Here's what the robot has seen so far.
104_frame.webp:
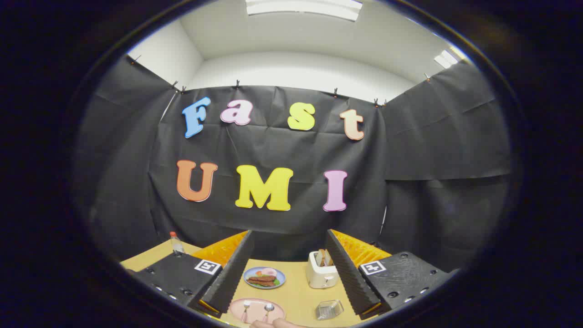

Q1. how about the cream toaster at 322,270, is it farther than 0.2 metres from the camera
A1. Yes.

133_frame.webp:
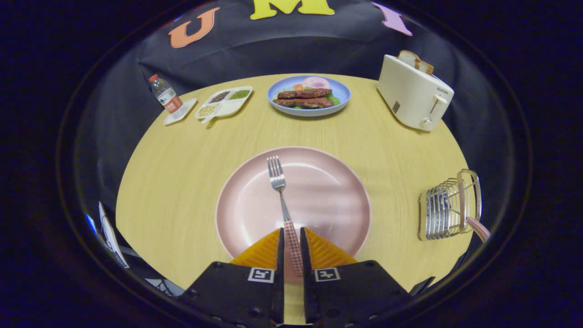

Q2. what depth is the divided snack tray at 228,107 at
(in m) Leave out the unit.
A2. 0.328

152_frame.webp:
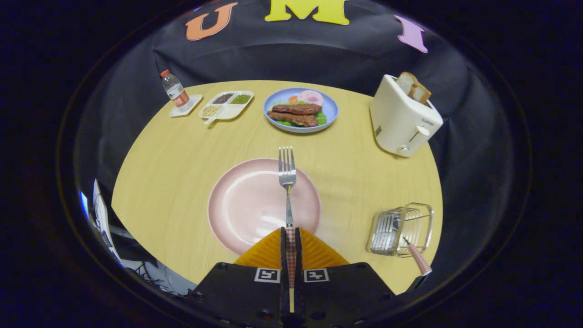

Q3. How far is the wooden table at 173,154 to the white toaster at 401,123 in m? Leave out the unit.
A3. 0.596

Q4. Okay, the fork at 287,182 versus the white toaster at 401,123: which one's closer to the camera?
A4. fork

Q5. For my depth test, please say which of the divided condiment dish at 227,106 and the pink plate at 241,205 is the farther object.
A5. divided condiment dish

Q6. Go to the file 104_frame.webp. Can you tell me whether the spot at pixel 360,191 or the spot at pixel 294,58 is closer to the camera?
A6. spot at pixel 360,191

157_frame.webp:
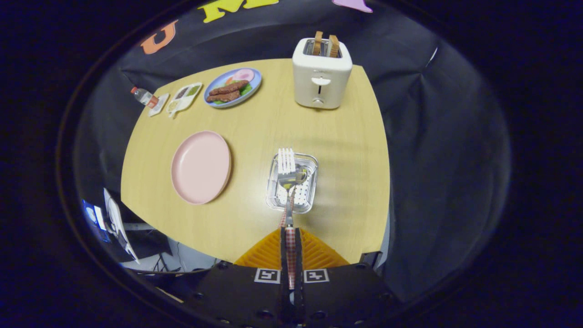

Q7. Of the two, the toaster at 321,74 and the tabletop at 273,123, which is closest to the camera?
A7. toaster

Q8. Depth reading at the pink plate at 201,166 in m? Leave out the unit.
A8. 0.340

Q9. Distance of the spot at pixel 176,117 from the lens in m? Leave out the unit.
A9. 0.393

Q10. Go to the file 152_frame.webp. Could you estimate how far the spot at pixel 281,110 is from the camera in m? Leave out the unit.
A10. 0.348

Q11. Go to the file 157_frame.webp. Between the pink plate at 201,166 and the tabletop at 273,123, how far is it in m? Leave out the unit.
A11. 0.240

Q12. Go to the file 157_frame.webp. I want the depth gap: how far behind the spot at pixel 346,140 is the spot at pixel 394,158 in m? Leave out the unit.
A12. 0.480

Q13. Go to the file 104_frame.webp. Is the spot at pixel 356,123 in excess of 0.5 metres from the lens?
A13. Yes.

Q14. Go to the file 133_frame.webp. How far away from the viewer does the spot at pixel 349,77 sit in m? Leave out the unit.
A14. 0.420

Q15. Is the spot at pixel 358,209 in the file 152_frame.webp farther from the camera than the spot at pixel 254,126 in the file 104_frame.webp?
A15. No.

